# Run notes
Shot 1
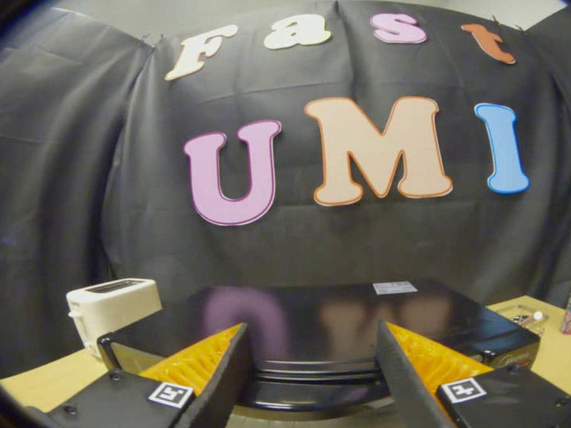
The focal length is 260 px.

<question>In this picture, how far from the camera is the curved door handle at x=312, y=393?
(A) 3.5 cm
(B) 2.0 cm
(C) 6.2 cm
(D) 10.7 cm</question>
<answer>D</answer>
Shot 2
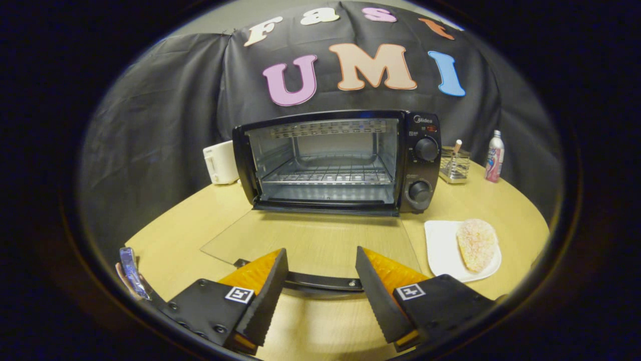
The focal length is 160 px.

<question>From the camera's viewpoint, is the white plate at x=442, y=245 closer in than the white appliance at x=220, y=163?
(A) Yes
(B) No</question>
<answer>A</answer>
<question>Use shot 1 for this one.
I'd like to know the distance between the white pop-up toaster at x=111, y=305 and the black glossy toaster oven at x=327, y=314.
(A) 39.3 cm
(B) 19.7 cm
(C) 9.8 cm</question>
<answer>A</answer>
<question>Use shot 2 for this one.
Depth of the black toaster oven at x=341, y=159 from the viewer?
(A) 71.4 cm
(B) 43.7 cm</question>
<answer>B</answer>
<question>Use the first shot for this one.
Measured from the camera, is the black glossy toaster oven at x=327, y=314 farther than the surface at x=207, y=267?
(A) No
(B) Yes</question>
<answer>A</answer>
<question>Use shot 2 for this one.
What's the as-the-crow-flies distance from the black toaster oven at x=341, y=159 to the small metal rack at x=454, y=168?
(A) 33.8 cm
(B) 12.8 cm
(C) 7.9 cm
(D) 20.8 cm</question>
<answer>A</answer>
